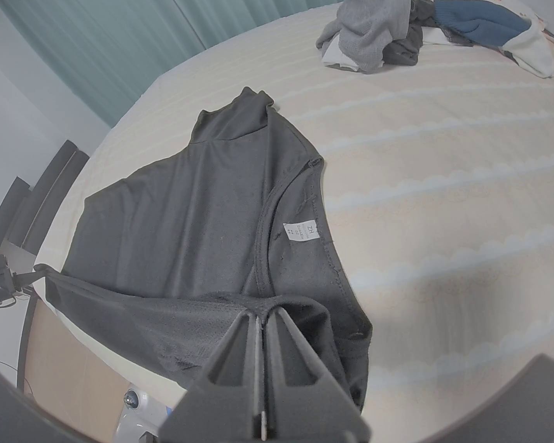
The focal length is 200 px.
Out of the spot at pixel [388, 99] and the spot at pixel [130, 68], which is closer in?
=> spot at pixel [388, 99]
What is the depth value of the spot at pixel [104, 82] in centimetres?
=> 127.6
From the camera's point of view, is the spot at pixel [186, 282] or the spot at pixel [205, 75] farther away?
=> spot at pixel [205, 75]
What's the distance to the spot at pixel [170, 351] from the camera position in centimetres?
=> 15.3
